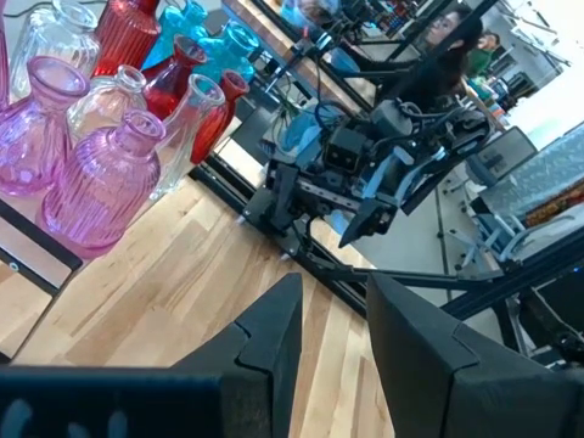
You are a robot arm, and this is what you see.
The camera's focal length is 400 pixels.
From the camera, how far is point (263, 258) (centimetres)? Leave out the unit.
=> 70.6
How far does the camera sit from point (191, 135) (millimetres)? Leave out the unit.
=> 385
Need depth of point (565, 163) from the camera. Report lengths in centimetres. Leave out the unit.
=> 480.4
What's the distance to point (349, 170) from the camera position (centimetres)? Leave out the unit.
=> 53.4
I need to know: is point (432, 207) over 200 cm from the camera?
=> Yes
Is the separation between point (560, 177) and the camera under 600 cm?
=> Yes
